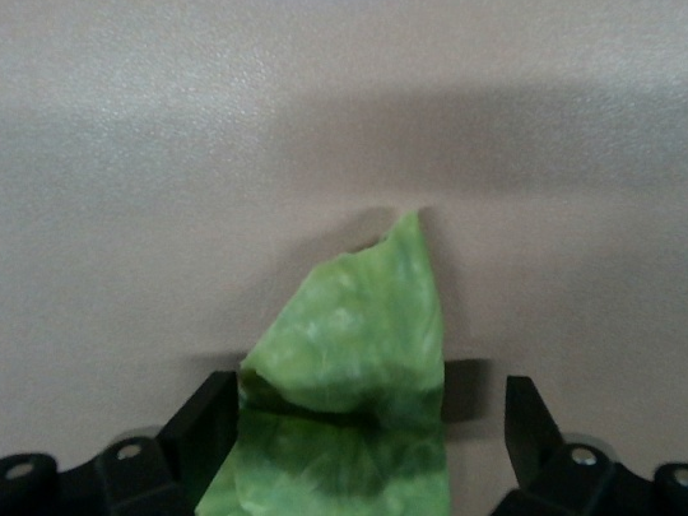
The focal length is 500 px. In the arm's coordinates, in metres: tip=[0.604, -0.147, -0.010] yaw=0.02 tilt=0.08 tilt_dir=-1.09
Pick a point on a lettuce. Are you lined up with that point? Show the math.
Lettuce: at (354, 375)
Where the gripper would land: (371, 402)
Offset right in the picture ≈ -0.004 m
Offset up in the picture ≈ 0.023 m
Picture right, in the arm's axes = (cos(yaw), sin(yaw)) = (cos(0.02), sin(0.02)) = (1.000, 0.020)
Picture up, in the arm's axes = (-sin(yaw), cos(yaw)) = (-0.020, 1.000)
Move = offset right × picture right + offset up × picture up = -0.004 × (1.000, 0.020) + 0.023 × (-0.020, 1.000) = (-0.004, 0.023) m
Target = tip + move = (0.604, -0.147) + (-0.004, 0.023) = (0.600, -0.124) m
Distance to move = √((-0.004)² + 0.023²) = 0.023 m
Lined up (within 0.02 m)? 0.023 ≥ 0.02, so no
